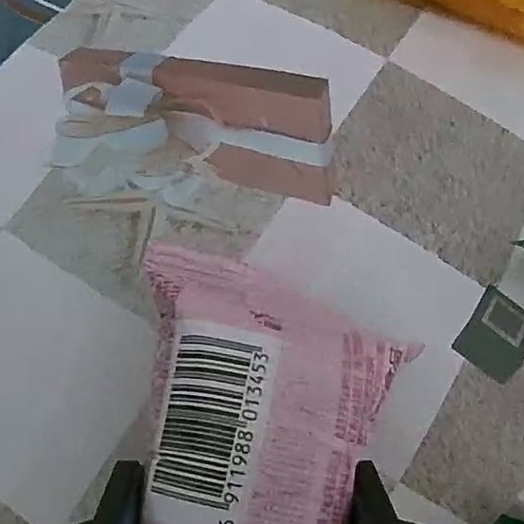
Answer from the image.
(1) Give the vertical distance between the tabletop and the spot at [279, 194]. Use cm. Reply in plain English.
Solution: Its height is 0.0 centimetres.
